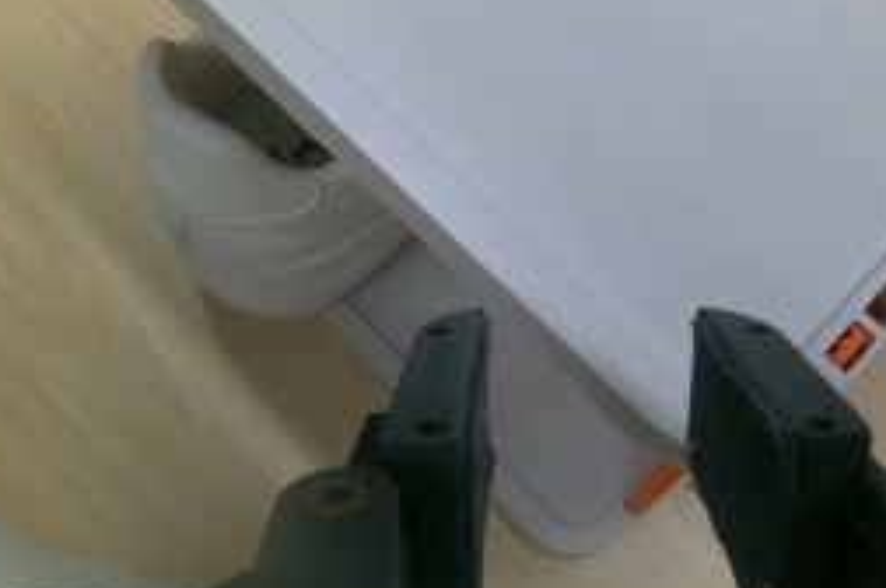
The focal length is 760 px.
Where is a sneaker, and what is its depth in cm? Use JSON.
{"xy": [285, 232], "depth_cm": 24.3}
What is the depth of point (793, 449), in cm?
7.1
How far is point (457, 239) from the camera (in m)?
0.132
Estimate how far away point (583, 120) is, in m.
0.145
